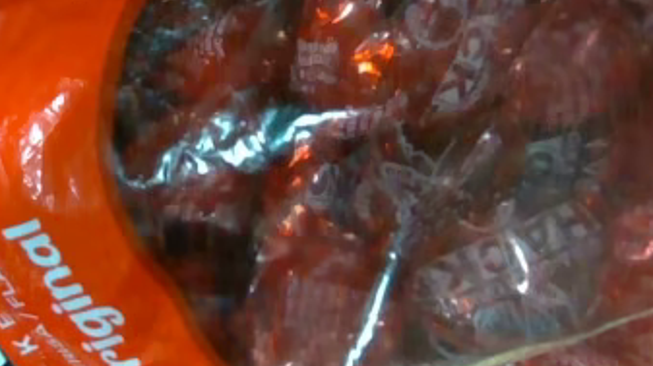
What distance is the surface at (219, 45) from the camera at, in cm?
about 9.0 cm
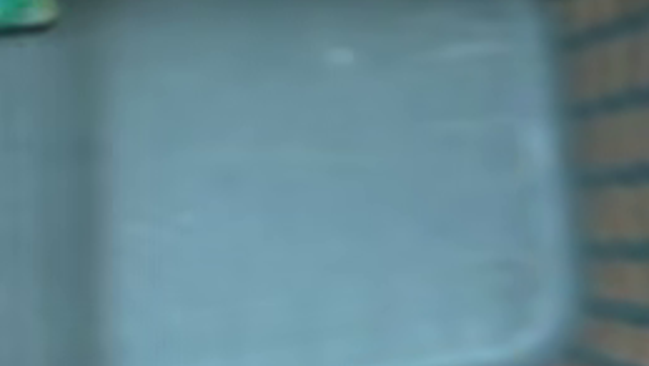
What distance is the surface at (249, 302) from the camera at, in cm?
about 38.8 cm
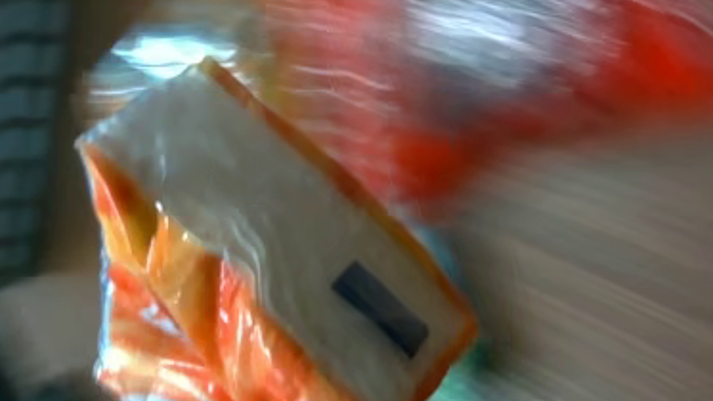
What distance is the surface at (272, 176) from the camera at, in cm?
about 8.0 cm
